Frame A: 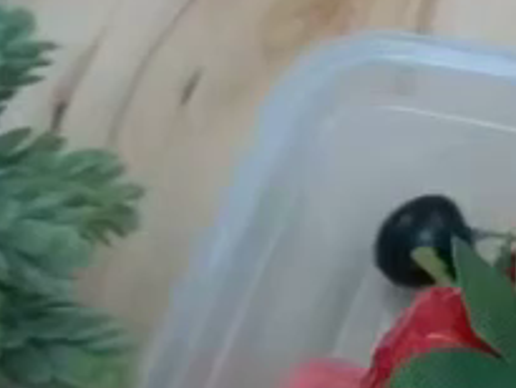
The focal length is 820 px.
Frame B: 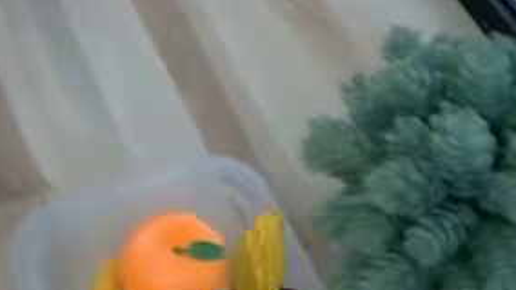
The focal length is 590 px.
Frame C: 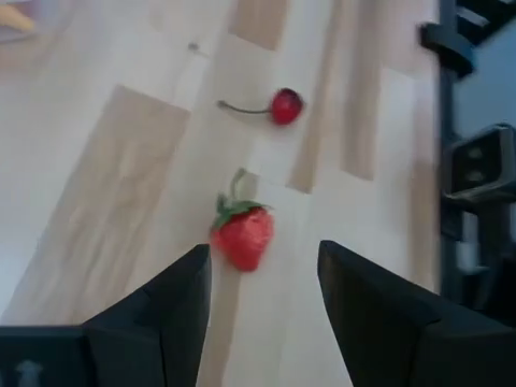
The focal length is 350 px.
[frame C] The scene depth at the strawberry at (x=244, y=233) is seventeen centimetres.
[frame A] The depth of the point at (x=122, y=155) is twenty-five centimetres.
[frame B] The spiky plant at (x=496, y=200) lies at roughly twenty-two centimetres from the camera.
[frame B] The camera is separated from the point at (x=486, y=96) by twenty-three centimetres.
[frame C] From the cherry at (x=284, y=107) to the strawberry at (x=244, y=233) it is nine centimetres.
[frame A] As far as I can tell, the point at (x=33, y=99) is twenty-seven centimetres from the camera.
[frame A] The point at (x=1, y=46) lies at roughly fifteen centimetres from the camera.
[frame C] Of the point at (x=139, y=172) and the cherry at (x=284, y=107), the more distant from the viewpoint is the cherry at (x=284, y=107).
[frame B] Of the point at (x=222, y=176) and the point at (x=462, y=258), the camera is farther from the point at (x=222, y=176).
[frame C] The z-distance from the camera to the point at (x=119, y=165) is nineteen centimetres.
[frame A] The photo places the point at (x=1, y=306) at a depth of twelve centimetres.
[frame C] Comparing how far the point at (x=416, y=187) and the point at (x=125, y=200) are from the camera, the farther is the point at (x=416, y=187).
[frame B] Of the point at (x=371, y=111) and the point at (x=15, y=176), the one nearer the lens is the point at (x=371, y=111).
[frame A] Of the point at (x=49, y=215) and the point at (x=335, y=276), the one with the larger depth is the point at (x=335, y=276).
